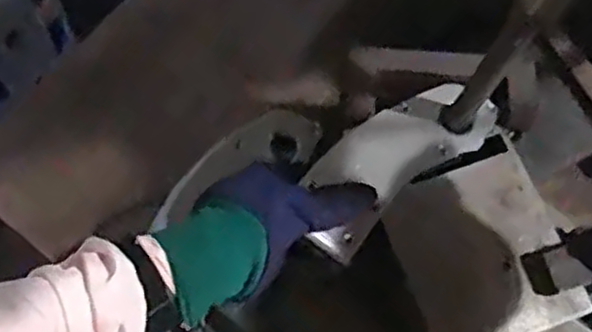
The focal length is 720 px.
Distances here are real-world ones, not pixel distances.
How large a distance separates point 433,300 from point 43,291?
255mm

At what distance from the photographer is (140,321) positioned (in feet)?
1.376

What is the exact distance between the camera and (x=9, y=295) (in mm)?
400

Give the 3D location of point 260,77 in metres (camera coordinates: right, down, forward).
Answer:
(-0.035, -0.087, 0.705)

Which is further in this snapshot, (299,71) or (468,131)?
(299,71)

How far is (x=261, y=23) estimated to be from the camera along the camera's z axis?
718 millimetres

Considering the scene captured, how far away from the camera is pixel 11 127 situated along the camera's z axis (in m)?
0.667

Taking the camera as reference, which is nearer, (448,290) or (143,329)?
(143,329)

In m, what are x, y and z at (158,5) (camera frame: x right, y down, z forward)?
(-0.137, -0.160, 0.712)

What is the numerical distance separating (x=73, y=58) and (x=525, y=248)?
44.7 cm

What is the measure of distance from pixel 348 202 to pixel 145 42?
311mm

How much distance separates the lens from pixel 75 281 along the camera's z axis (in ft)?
1.372

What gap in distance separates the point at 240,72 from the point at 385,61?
0.217 m

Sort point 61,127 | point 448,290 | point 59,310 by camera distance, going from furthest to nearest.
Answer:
1. point 61,127
2. point 448,290
3. point 59,310

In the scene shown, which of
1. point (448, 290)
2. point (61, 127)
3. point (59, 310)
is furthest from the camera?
point (61, 127)

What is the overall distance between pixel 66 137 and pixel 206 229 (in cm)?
27.0

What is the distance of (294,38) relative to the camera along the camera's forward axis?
71.5 cm

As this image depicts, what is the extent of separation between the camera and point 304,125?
0.611 meters

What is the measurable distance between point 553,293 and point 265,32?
14.65 inches

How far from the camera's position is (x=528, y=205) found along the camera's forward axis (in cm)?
52.7

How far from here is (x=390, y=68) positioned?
20.63 inches

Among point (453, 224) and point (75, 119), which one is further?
point (75, 119)

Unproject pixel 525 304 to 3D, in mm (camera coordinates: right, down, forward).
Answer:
(160, 96, 504)
